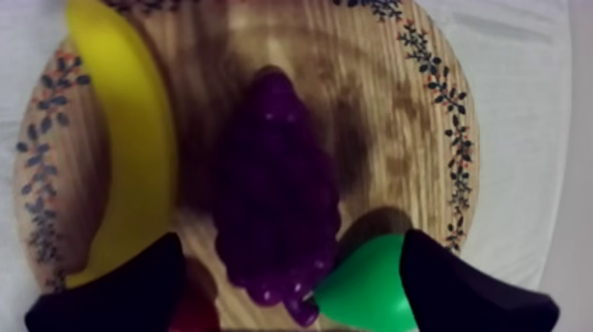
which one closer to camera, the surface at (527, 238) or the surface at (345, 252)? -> Closer: the surface at (345, 252)
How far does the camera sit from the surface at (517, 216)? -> Somewhere near 28.2 centimetres.
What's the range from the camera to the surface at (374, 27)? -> Maybe 18.2 centimetres.
